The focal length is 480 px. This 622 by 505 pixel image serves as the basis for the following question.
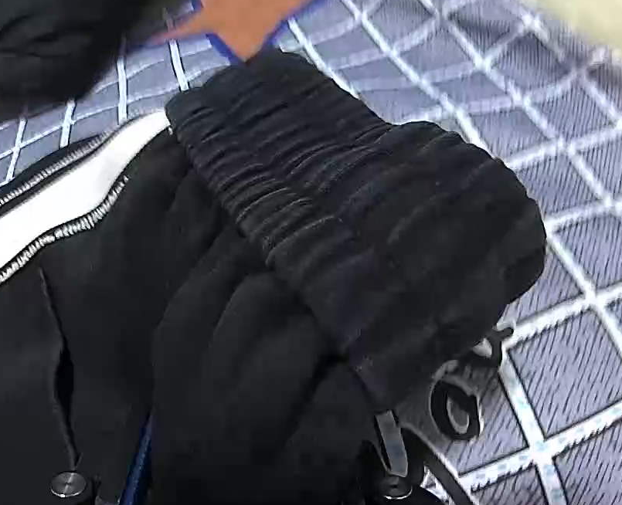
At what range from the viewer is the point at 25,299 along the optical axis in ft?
0.513

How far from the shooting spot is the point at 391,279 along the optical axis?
0.102m

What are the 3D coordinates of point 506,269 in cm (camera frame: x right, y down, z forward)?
(4.7, 0.4, 10.7)

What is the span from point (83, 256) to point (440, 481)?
139 millimetres

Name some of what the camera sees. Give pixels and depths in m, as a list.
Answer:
- bunched waistband [351,205]: 0.114 m

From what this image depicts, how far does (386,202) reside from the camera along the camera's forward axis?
0.112 m

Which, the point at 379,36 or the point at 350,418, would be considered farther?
the point at 379,36

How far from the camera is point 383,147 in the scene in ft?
0.405

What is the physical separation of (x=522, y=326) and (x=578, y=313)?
0.87 inches

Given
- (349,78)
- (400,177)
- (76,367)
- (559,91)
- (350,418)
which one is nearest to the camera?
(350,418)

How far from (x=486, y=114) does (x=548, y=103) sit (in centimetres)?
3.6

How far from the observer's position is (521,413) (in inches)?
5.15

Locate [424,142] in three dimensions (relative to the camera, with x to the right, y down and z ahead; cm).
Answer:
(3.1, -2.9, 12.2)

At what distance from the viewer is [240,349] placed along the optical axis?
0.101 m

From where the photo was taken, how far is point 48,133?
281mm

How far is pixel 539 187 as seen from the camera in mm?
184

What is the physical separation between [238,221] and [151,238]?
0.123 feet

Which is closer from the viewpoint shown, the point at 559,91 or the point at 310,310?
the point at 310,310
